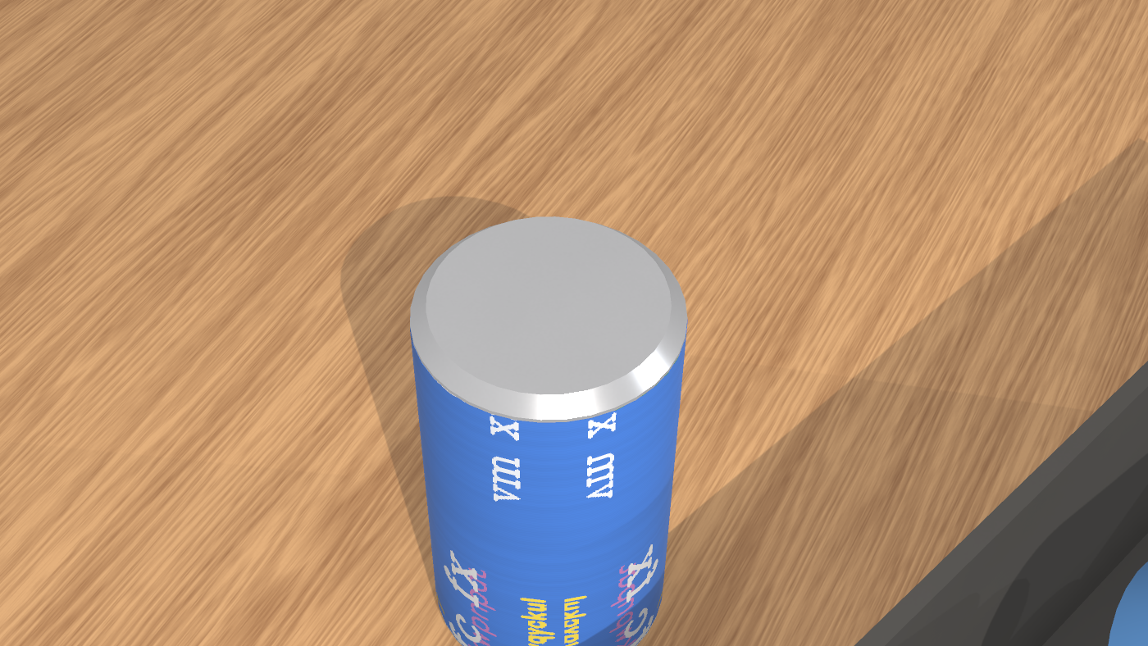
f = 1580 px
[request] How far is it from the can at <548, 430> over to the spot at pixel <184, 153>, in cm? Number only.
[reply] 28.7
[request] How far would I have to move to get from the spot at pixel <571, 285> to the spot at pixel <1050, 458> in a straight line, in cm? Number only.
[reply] 11.6
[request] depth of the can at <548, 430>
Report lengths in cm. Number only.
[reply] 35.6
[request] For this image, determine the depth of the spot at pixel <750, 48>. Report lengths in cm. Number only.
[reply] 63.7
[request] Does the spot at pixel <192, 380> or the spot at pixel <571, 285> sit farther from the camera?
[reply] spot at pixel <192, 380>
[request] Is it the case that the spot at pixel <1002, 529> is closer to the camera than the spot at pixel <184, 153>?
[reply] Yes
